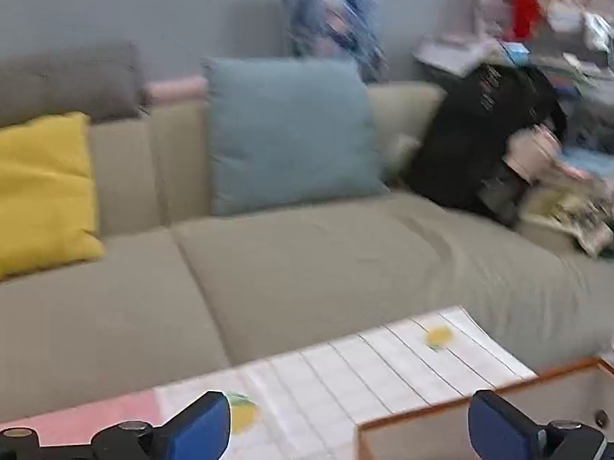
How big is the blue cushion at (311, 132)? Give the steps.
Physical size ≈ 43.1 cm
Opposite edges: (209, 138), (374, 129)
Size in the image = √((374 − 209)² + (138 − 129)²) = 165 px
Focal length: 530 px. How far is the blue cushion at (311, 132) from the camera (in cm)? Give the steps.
Distance from the camera = focal length × physical size / size in the image = 530 × 43.1 / 165 = 138.4 cm
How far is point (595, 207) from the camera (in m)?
1.144
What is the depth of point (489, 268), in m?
1.014
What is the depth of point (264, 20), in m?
1.452
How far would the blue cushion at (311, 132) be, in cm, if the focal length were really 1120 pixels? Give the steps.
Distance from the camera = focal length × physical size / size in the image = 1120 × 43.1 / 165 = 292.6 cm
